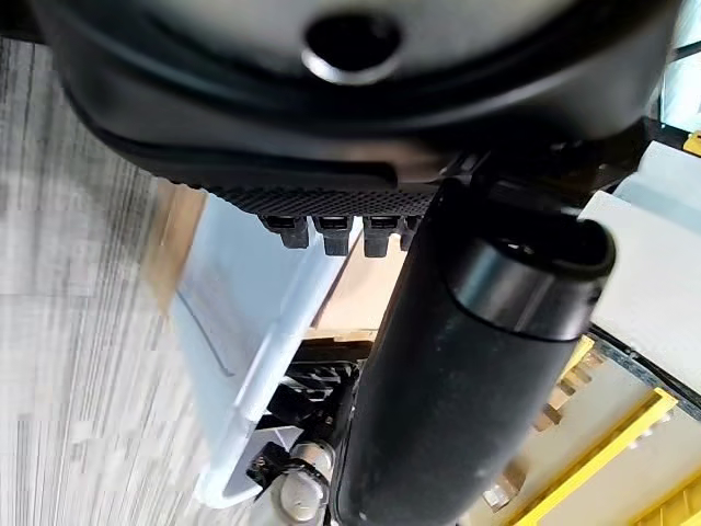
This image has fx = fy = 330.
**In this picture, how far from the camera is the spot at pixel (89, 468)? Use centimetres. Leave out the unit.**
84.3

**Report the depth value at the spot at pixel (229, 126). Use centimetres. Leave out the unit.**
4.9

**So how far is the spot at pixel (308, 209) from the spot at pixel (408, 199)? Use centimetres. Leave out the unit.**
2.9

**What is the distance between the spot at pixel (317, 317) and the spot at pixel (300, 504), measured point to point? Use centimetres. Leave out the unit.**
18.8

